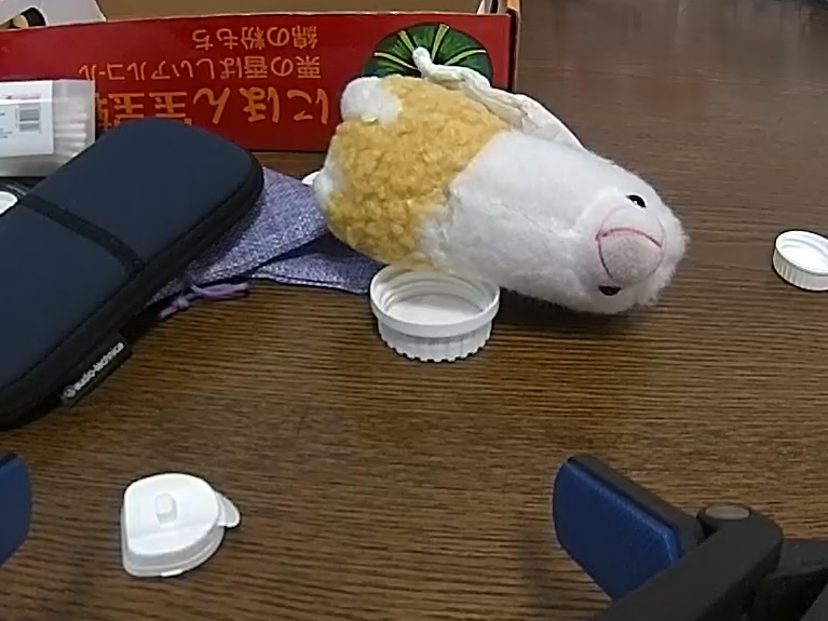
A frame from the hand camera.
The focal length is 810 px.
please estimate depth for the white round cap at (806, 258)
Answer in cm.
Around 26.1 cm
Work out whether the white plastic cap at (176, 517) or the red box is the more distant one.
The red box
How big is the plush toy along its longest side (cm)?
Around 11.1 cm
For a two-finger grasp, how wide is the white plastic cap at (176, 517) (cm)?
Around 2.9 cm
